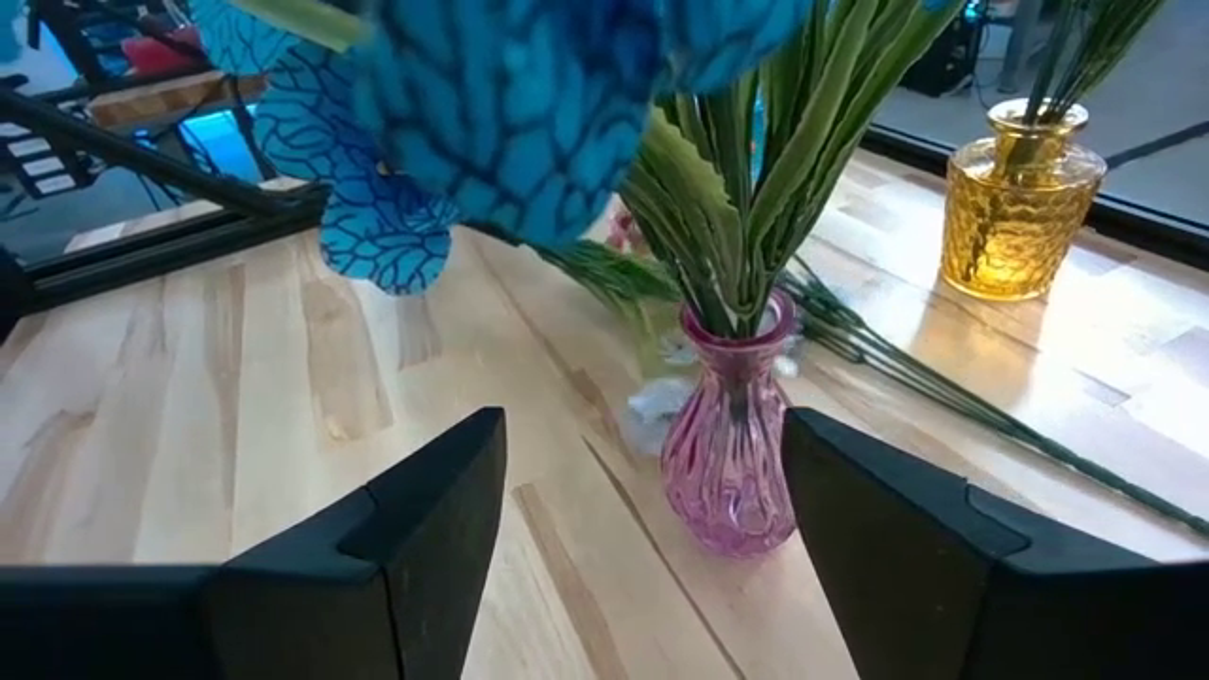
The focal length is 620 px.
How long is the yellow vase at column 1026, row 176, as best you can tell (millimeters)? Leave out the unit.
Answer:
97
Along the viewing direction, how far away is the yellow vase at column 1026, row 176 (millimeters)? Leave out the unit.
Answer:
321
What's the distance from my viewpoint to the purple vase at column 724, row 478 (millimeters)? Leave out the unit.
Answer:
216
